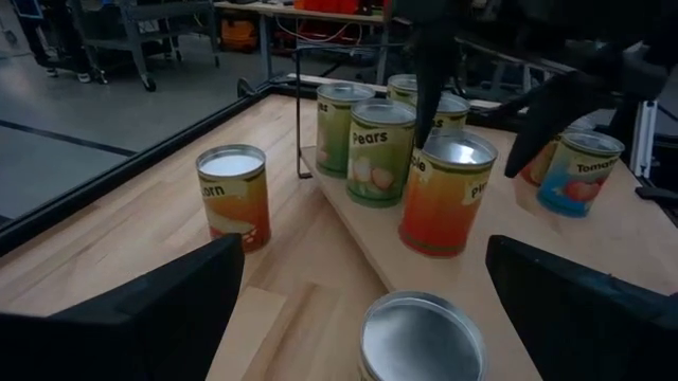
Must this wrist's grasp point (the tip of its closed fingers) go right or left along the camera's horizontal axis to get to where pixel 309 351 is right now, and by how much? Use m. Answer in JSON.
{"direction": "left", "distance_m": 0.036}

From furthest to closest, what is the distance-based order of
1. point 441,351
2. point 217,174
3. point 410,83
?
1. point 410,83
2. point 217,174
3. point 441,351

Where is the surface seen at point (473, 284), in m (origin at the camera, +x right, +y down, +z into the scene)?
(0.113, 0.077, 0.293)

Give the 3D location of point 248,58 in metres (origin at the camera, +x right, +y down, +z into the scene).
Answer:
(-1.289, -1.877, 4.746)

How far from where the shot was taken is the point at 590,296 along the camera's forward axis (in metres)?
0.070

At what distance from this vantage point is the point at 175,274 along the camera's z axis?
0.073 m

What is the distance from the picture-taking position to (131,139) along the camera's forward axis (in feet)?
8.246

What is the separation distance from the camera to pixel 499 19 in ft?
0.715

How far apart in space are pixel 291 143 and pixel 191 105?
2950 millimetres

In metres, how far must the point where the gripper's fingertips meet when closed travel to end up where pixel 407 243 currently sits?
0.227

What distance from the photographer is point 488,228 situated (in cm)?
35.8

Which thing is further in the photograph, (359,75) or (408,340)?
(359,75)

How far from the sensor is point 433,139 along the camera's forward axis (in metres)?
0.296

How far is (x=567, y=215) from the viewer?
0.462 metres

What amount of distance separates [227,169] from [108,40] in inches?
158.31

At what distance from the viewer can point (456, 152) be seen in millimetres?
277

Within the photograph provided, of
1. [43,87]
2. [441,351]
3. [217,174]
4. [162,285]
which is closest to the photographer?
[162,285]

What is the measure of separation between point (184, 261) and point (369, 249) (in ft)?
0.836

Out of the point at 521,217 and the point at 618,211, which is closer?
the point at 521,217

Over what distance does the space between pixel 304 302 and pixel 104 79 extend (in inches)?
168.36

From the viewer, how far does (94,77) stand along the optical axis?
3.600m

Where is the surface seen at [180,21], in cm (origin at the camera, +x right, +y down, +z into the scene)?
(-187.9, -201.5, 397.6)

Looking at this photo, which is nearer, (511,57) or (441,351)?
(441,351)

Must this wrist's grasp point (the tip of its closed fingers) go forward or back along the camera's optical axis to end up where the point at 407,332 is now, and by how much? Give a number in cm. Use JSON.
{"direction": "forward", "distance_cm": 8.7}

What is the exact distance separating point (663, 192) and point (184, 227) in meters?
0.684

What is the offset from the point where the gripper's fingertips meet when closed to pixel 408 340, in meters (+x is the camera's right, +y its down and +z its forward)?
(0.028, 0.063, 0.083)

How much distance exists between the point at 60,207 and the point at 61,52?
4.235 meters
